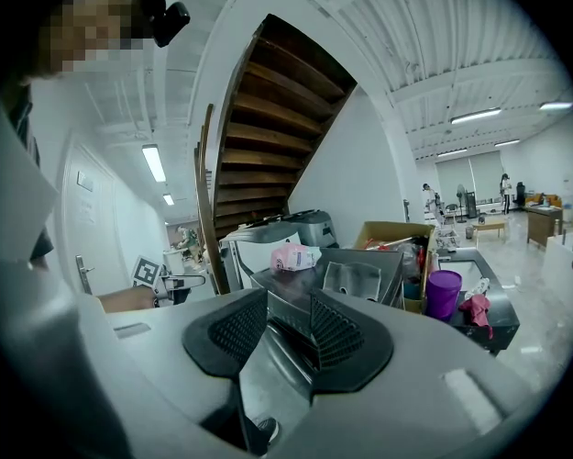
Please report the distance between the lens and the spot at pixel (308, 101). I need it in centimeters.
Depth: 106.1 cm.
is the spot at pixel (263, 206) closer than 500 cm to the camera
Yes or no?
yes
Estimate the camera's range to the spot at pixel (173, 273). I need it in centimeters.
354.0 cm or so.
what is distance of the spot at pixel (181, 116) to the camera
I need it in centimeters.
That's 110.5 cm.
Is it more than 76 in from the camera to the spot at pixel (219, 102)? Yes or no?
no
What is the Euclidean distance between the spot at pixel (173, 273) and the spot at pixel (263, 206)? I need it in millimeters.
Looks like 3836 mm.
